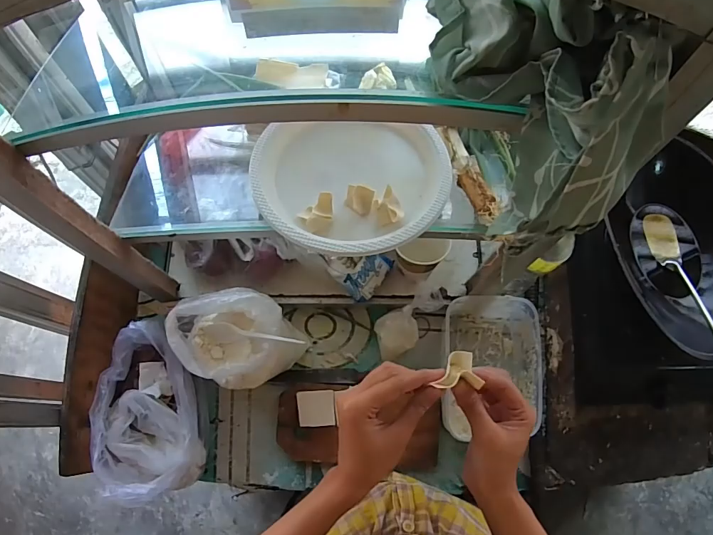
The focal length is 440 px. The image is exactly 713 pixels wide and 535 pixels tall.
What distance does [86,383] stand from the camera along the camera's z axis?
1.602ft

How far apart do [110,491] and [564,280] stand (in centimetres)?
74.6

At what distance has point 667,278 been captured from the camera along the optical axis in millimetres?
582

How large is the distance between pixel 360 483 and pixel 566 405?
44.3 cm

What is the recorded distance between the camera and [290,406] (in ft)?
1.934

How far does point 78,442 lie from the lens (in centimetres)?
44.7

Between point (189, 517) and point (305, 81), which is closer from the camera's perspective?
point (305, 81)

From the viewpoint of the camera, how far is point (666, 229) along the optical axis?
0.595 m

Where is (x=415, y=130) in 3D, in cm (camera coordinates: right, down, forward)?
(6.4, -15.4, 47.2)

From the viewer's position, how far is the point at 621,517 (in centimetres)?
123.2

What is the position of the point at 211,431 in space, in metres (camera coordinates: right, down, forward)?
(-0.214, 0.234, 0.582)

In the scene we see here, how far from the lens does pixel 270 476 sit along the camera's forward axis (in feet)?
1.874

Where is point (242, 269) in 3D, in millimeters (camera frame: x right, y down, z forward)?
(-163, 1, 614)

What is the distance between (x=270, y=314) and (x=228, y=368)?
0.082 m

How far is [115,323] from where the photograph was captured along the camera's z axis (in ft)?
1.849

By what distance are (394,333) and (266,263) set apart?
0.203m

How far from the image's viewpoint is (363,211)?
0.436 meters

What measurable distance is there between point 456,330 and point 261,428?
0.328 meters

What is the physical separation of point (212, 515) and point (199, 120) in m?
1.224
